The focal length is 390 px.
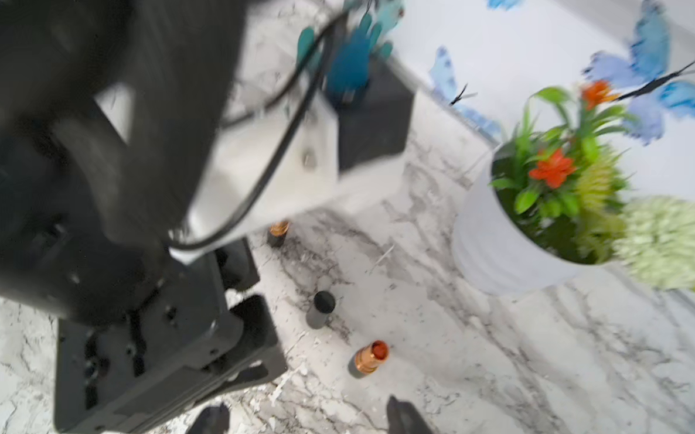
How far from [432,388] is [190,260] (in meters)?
0.320

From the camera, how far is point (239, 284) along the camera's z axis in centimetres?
13.4

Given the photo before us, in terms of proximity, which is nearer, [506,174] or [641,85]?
[506,174]

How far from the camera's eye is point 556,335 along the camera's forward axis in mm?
442

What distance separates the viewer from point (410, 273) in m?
0.431

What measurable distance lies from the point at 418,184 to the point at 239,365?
0.394 meters

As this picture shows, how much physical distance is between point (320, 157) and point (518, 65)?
48.0 centimetres

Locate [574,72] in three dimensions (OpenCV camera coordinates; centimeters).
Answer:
(25.5, -15.5, 48.5)

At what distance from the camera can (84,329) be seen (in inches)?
4.67

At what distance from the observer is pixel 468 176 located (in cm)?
52.1

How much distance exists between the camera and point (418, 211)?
1.553 feet

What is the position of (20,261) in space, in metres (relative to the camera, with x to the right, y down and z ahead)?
(-0.075, 0.010, 0.082)

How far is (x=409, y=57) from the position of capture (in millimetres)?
610

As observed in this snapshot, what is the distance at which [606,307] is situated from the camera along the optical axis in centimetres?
47.7

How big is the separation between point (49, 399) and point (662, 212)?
478 mm

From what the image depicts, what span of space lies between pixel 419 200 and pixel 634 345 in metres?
0.260

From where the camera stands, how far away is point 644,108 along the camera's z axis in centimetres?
46.2

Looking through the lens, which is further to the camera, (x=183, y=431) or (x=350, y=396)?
(x=350, y=396)

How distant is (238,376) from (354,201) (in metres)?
0.080

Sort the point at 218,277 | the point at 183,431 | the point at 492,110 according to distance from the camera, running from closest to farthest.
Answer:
the point at 218,277
the point at 183,431
the point at 492,110

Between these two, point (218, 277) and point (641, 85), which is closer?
point (218, 277)

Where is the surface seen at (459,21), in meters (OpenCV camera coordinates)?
(0.144, -0.242, 0.538)

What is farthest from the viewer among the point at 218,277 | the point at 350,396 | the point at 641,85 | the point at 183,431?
the point at 641,85
